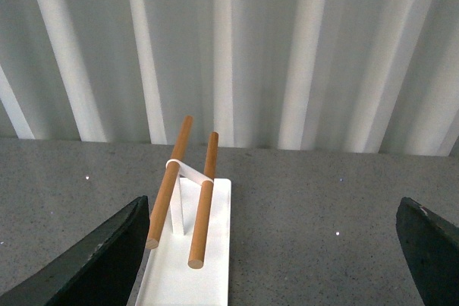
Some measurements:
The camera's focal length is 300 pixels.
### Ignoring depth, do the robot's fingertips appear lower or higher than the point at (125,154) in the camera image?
The robot's fingertips are lower in the camera image.

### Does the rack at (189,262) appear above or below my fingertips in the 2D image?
The rack at (189,262) appears below the fingertips in the 2D image.

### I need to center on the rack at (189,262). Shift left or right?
Left, that's it.

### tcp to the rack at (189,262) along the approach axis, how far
The rack at (189,262) is 11.7 centimeters ahead.

